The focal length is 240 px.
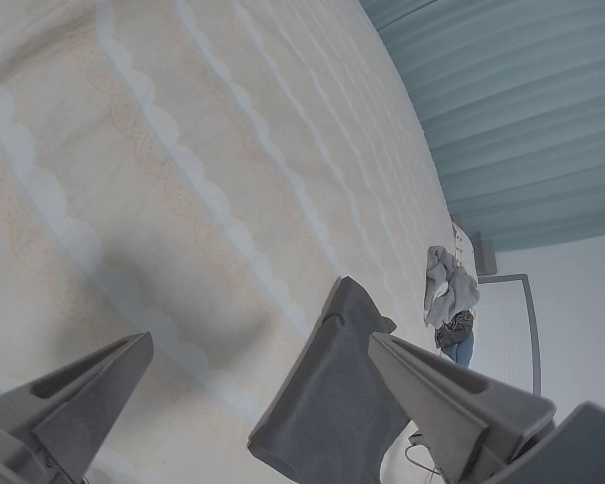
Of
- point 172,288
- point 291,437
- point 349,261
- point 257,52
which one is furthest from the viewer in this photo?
point 349,261

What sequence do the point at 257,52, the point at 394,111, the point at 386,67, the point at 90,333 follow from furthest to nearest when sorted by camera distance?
the point at 386,67 > the point at 394,111 > the point at 257,52 > the point at 90,333

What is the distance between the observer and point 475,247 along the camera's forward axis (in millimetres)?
1617

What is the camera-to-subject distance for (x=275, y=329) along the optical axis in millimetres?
170

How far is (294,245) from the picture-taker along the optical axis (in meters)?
0.196

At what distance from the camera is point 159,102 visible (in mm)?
114

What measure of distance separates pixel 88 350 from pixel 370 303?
24.7 centimetres

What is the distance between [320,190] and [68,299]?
0.216 meters

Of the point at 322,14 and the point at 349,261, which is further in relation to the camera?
the point at 322,14

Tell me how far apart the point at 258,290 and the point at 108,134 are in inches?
5.30

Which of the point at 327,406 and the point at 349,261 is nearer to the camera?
the point at 327,406

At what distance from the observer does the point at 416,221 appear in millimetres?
551

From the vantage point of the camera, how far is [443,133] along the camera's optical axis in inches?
50.97

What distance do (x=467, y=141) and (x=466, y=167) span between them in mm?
170

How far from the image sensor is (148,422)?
91mm

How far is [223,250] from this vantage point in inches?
5.64

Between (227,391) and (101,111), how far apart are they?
18.2cm

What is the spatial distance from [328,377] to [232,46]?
30.5cm

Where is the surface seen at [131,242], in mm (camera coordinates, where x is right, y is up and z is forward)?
(-84, -1, 99)

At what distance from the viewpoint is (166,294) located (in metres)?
0.111

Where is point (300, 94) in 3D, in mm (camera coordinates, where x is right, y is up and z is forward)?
(2, 161, 233)

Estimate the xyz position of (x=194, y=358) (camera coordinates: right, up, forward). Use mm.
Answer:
(-59, -68, 118)

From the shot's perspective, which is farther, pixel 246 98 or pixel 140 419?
pixel 246 98
